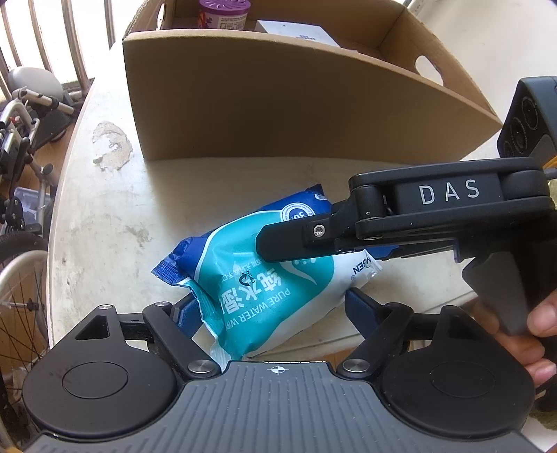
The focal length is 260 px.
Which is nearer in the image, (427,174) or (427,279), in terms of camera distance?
(427,174)

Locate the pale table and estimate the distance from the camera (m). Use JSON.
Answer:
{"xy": [104, 216], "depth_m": 0.230}

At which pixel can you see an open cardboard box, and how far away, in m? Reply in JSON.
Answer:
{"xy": [278, 104], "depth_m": 0.218}

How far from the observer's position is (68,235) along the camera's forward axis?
0.690ft

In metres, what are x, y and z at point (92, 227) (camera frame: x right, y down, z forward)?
(-0.200, -0.004, 0.223)

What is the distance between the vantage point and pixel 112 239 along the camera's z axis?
0.741 feet

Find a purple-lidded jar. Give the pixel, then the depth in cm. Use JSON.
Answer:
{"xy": [222, 13], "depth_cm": 19.6}

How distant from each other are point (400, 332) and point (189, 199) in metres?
0.24

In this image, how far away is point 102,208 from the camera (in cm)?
23.2

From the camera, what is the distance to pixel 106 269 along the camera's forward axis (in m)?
0.21

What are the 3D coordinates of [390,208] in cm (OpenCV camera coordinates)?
(3.7, -0.8, 8.3)

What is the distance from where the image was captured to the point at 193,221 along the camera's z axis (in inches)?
10.16

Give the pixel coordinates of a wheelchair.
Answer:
[21,139]

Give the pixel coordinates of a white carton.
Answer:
(296, 31)

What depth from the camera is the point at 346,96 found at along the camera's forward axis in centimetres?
21.1

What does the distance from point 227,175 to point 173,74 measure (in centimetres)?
14.3

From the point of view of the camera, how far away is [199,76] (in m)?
0.17

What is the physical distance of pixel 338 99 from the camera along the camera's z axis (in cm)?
21.5

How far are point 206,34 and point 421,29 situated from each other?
15.37 inches

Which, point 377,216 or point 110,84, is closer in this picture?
point 377,216

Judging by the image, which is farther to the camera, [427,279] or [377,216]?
[427,279]

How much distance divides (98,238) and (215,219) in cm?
13.0
